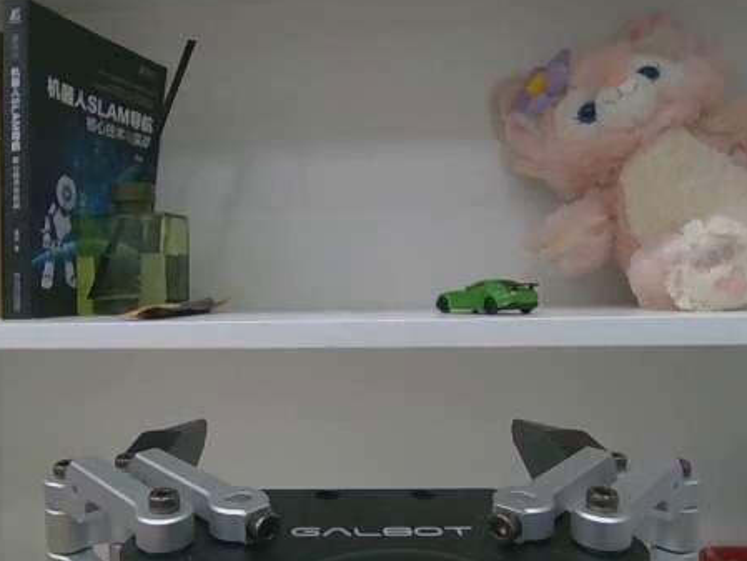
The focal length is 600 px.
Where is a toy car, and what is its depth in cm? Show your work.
Position in the image: (488, 297)
Endpoints: (438, 296), (538, 296)
Apparent span = 538 - 438 = 100 px
Physical span ≈ 7.6 cm
Distance = focal length · physical span / apparent span = 600 · 7.6 / 100 = 45.6 cm
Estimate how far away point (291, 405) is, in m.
0.674
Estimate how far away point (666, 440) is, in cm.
61.9
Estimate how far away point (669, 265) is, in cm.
45.7
